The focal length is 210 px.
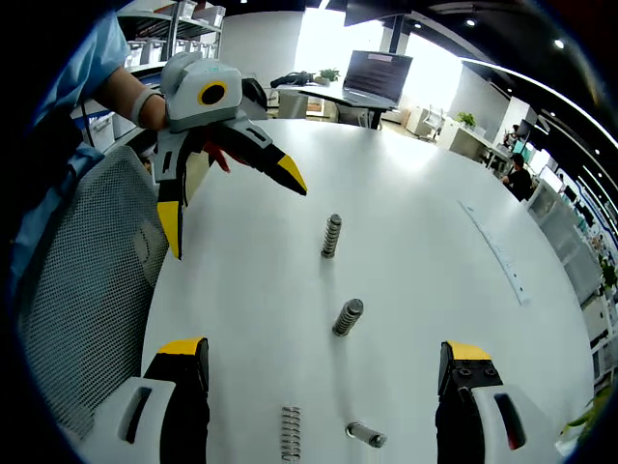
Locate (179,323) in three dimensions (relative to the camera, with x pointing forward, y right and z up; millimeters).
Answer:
(166, -144, -81)

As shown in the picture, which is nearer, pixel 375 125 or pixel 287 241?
pixel 287 241

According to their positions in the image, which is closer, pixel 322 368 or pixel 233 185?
pixel 322 368

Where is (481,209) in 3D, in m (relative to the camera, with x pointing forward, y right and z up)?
(0.422, 0.446, 0.098)

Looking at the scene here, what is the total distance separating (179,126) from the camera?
0.138 m

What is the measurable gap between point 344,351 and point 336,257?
0.115 meters

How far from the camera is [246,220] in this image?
0.904 feet

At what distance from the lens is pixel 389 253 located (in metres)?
0.269

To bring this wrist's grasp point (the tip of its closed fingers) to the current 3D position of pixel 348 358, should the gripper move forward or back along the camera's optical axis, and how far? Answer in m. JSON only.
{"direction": "forward", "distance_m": 0.048}

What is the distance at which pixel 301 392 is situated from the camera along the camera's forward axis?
146mm

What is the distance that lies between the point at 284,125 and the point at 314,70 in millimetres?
3831

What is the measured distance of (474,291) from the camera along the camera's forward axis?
0.241 meters

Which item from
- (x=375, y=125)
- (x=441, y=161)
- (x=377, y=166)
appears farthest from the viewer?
(x=375, y=125)

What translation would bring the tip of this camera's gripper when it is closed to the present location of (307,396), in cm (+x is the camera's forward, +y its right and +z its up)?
(1.9, -1.3, -7.1)

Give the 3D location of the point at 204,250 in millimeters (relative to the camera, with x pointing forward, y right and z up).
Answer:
(231, -143, -7)

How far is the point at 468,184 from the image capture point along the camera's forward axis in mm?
523

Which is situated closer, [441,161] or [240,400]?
[240,400]

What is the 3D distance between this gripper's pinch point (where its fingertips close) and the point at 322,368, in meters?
0.064

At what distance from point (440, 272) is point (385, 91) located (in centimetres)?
81.0

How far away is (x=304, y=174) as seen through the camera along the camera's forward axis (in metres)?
0.377

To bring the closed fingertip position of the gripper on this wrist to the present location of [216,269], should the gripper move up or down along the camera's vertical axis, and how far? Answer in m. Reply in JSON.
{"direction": "up", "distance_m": 0.034}

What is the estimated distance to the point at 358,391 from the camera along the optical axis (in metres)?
0.152

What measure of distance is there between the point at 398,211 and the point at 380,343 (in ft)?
0.771

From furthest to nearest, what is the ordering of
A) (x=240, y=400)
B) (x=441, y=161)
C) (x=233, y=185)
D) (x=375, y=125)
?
1. (x=375, y=125)
2. (x=441, y=161)
3. (x=233, y=185)
4. (x=240, y=400)

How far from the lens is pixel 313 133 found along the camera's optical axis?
553 millimetres

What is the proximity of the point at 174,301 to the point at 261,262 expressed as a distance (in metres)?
0.114

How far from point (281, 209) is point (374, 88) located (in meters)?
0.816
